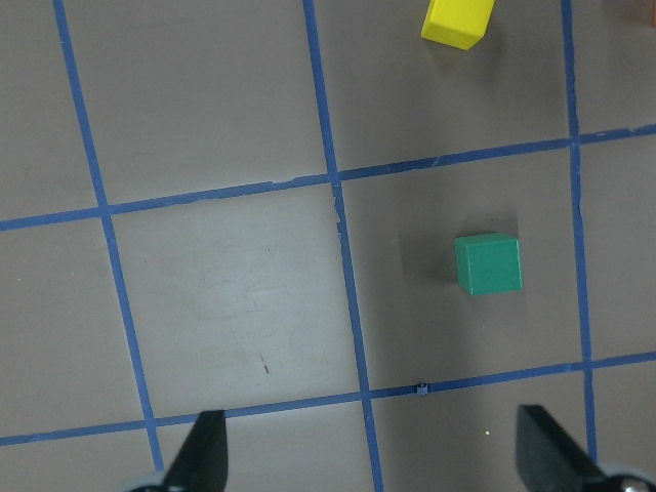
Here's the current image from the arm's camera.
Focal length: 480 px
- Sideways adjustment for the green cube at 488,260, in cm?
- 13.1cm right.
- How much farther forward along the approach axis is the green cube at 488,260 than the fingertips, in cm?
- 28.5cm.
